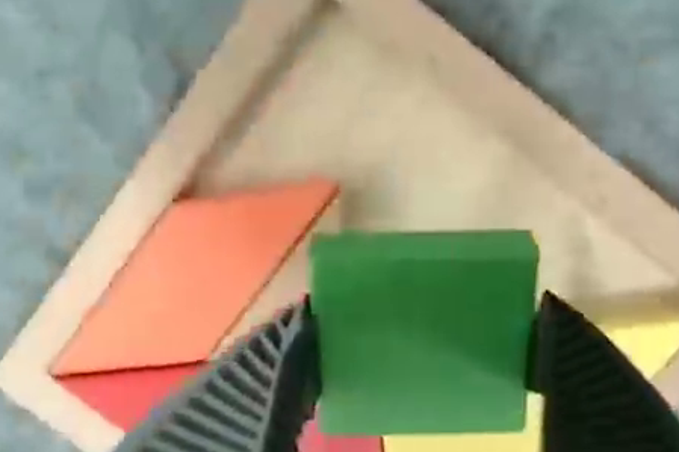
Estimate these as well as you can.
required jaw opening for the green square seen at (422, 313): 34 millimeters.
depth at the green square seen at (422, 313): 112 millimeters.
